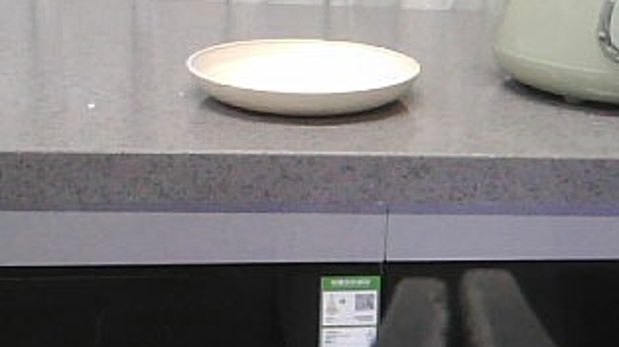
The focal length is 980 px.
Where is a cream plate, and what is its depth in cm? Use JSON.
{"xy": [343, 87], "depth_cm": 81.7}
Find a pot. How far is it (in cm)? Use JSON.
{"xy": [594, 26], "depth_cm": 80.4}
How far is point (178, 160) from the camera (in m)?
0.68
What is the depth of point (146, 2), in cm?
110.2
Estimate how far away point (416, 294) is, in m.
0.11
